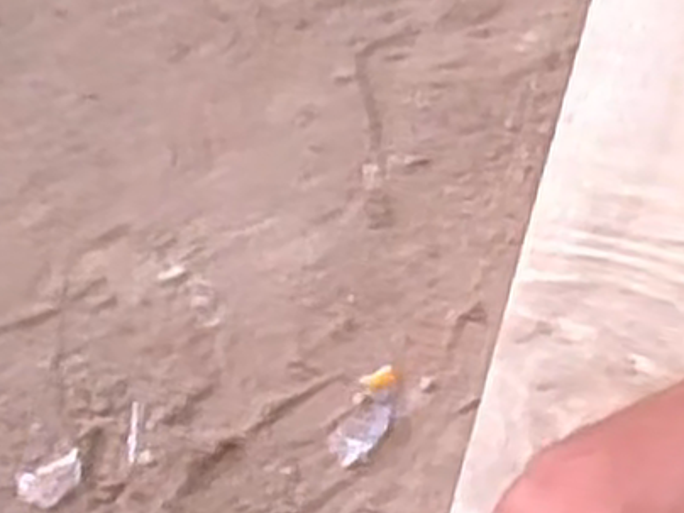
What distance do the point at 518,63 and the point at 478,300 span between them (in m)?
0.158

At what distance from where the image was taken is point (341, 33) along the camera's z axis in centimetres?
79.3

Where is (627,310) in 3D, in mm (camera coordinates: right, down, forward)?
(135, 26, 616)

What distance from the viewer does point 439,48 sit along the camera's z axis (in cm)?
78.0

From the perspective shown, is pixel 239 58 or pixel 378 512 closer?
pixel 378 512

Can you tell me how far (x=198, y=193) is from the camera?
0.744m

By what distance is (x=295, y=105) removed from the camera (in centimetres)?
76.5

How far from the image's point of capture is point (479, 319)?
0.689 meters

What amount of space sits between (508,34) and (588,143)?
0.149m

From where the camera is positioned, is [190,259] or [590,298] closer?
[590,298]

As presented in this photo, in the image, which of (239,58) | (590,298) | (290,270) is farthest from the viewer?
(239,58)

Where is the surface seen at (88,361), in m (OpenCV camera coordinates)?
(-0.132, 0.055, 0.701)

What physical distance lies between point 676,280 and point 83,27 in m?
0.403

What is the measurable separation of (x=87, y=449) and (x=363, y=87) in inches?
10.26

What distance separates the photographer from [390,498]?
65.3cm

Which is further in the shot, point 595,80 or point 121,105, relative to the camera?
point 121,105

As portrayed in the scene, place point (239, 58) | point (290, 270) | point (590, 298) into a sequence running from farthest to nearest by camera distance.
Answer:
1. point (239, 58)
2. point (290, 270)
3. point (590, 298)

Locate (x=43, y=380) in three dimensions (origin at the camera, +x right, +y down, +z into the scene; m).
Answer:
(-0.155, 0.064, 0.697)

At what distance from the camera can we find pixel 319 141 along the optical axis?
0.749m

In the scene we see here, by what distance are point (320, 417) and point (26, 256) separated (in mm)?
191

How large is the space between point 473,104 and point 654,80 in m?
0.126

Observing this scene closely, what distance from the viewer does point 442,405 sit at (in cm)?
67.1

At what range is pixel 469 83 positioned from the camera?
30.13 inches
